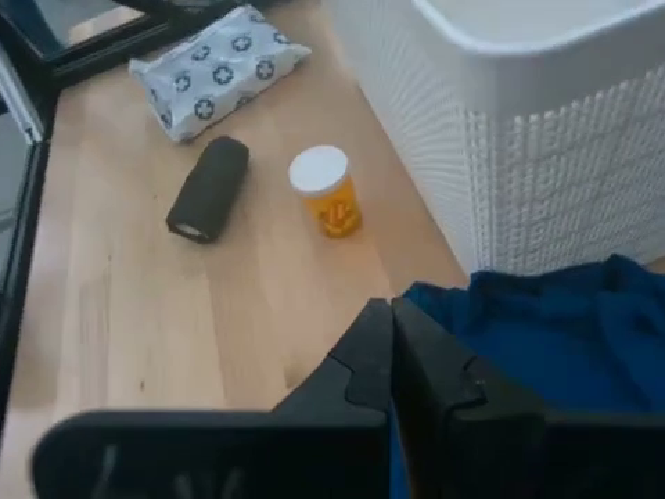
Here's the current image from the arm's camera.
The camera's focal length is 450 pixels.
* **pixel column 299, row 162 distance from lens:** 0.34 m
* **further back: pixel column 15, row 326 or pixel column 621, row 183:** pixel column 15, row 326
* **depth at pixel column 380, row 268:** 0.35 m
